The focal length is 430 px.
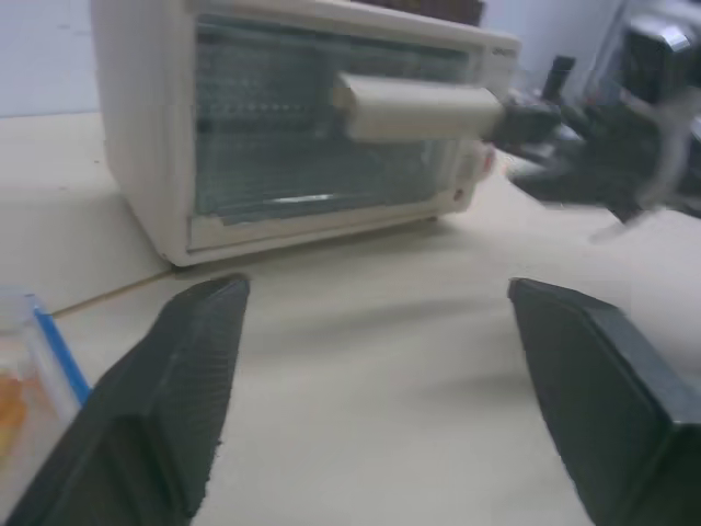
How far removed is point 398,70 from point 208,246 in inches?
6.95

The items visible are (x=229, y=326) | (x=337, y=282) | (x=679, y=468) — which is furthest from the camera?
(x=337, y=282)

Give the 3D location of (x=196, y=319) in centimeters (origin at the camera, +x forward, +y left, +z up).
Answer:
(7.3, 2.6, -0.9)

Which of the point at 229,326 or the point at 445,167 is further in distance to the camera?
the point at 445,167

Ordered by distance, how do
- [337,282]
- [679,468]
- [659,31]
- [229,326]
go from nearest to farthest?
[679,468]
[229,326]
[659,31]
[337,282]

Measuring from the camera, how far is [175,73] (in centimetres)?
22.6

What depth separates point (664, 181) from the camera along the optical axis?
10.67 inches

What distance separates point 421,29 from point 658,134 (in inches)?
6.36

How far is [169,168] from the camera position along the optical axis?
25.3 centimetres

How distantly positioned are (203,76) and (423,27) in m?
0.140

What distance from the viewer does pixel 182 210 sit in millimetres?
268

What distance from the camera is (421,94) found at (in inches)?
10.74

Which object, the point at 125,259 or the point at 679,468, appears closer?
the point at 679,468

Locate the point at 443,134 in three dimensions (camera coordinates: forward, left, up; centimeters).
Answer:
(28.8, -6.2, 8.7)

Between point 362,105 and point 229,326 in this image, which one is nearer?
point 229,326

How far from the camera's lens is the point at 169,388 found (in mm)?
62

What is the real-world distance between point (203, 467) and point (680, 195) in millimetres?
328

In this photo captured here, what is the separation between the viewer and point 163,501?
0.066 m

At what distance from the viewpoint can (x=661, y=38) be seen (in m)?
0.236

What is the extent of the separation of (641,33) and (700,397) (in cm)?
26.7

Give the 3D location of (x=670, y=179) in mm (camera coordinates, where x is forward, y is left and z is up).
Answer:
(270, -203, 54)

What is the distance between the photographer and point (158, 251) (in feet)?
1.008

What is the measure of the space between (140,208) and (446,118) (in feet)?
0.759
